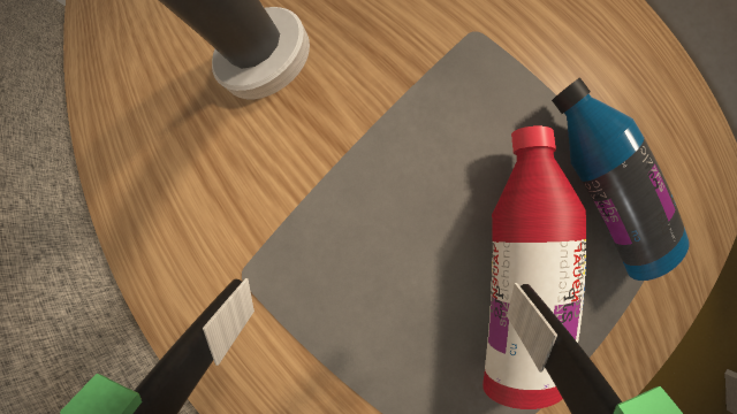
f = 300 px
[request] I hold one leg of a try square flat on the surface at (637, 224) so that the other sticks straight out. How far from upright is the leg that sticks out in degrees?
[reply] about 52 deg
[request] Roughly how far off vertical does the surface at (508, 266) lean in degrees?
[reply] about 28 deg
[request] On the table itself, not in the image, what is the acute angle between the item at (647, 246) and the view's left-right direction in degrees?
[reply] about 55 deg
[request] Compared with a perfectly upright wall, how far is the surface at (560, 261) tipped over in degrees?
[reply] about 86 deg
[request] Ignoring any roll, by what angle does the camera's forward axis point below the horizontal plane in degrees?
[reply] about 83 deg
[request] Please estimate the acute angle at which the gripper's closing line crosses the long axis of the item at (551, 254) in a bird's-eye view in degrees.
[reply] about 89 deg
